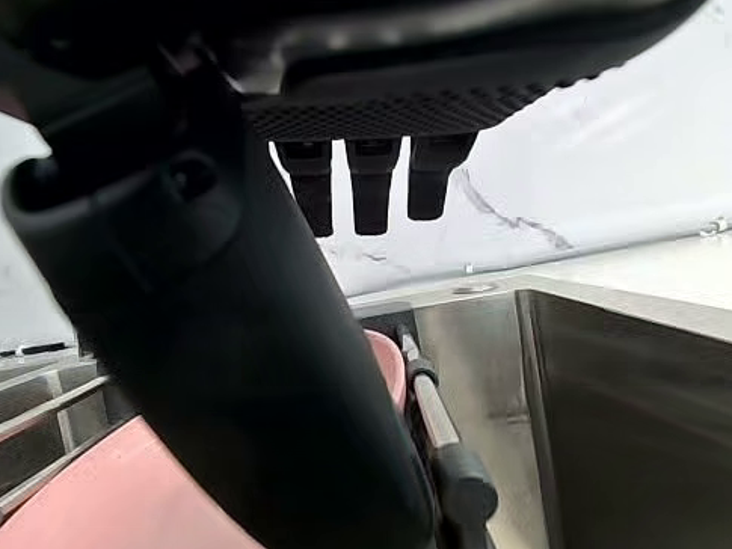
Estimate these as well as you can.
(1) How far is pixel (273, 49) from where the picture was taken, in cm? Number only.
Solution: 5.1
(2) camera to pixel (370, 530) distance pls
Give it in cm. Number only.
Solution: 6.9
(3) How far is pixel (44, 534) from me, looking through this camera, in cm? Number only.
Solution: 19.0
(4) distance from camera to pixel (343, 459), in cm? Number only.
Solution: 6.3
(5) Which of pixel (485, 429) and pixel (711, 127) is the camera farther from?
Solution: pixel (711, 127)
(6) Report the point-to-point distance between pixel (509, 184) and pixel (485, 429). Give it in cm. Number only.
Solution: 23.6
